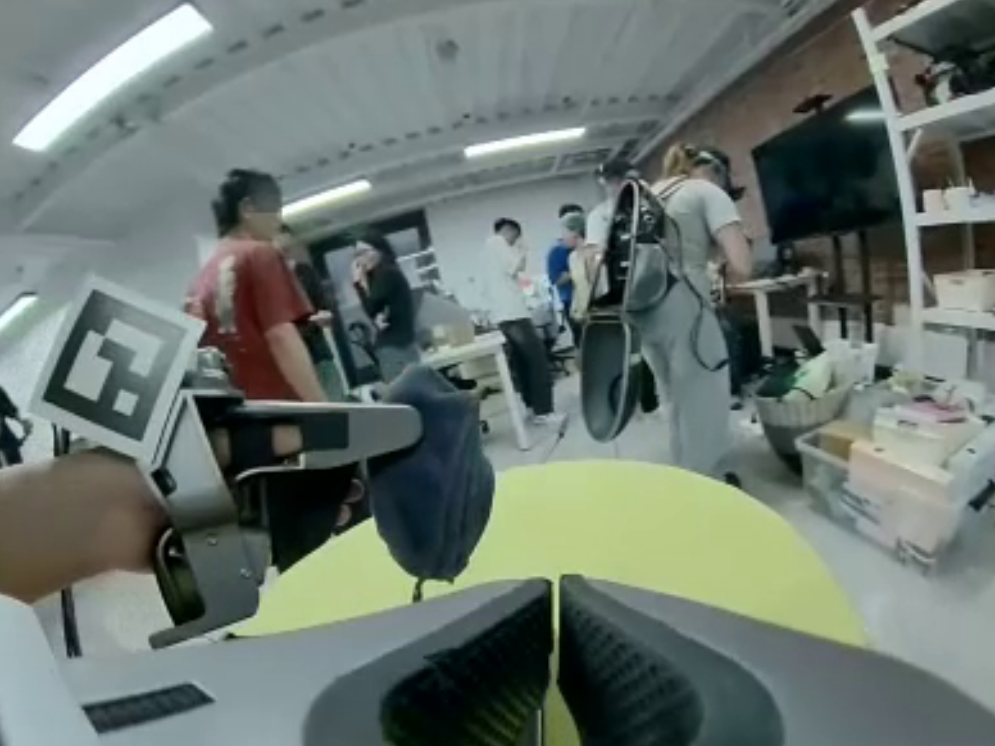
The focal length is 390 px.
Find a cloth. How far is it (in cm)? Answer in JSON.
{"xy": [424, 480], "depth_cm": 23.2}
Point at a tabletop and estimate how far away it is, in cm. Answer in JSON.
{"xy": [698, 519], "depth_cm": 38.7}
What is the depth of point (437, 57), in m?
2.410
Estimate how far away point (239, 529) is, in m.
0.141
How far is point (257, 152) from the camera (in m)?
2.751
